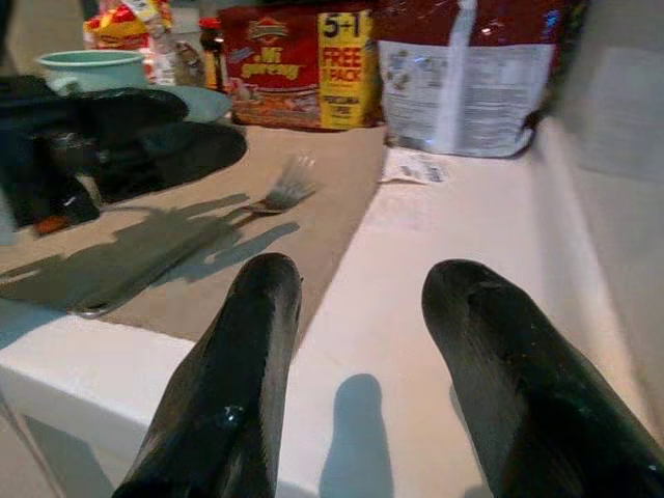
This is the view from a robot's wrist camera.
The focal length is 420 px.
Straight-line distance, the surface at column 347, row 471 to the surface at column 380, row 462: 1.2 cm.
In this image, the depth of the surface at column 380, row 462 is roughly 14.0 cm.
From the viewpoint of this photo, the surface at column 347, row 471 is 13.7 cm away.
The camera sees the surface at column 548, row 76 at a depth of 34.6 cm.
The distance between the lens and the surface at column 91, row 77 is 33.4 cm.
Between the surface at column 358, row 333 and the surface at column 302, row 123, the one lying at greater depth is the surface at column 302, row 123.
